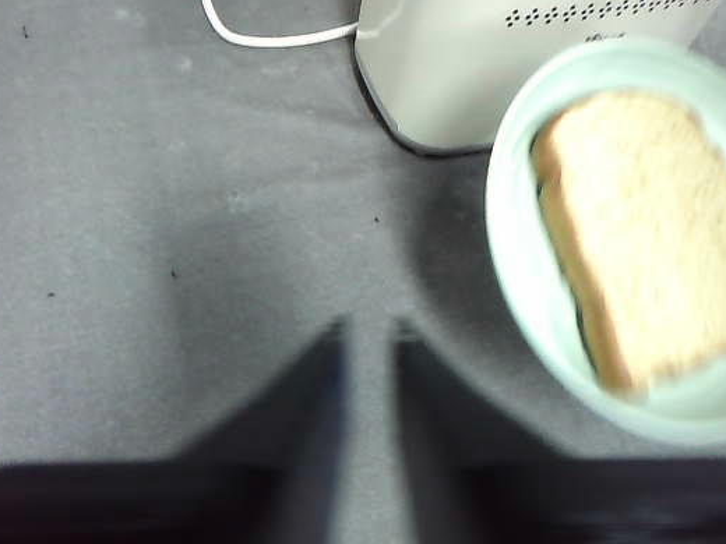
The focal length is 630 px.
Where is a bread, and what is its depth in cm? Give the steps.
Pixel: (675, 286)
Endpoints: (596, 95), (705, 361)
Size in the image = √((705 - 596)² + (361 - 95)²) = 287 px
Real size ≈ 15.3 cm
Distance = focal length · real size / size in the image = 630 · 15.3 / 287 = 33.6 cm
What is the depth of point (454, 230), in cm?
47.2
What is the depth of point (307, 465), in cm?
8.9
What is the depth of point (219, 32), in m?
0.554
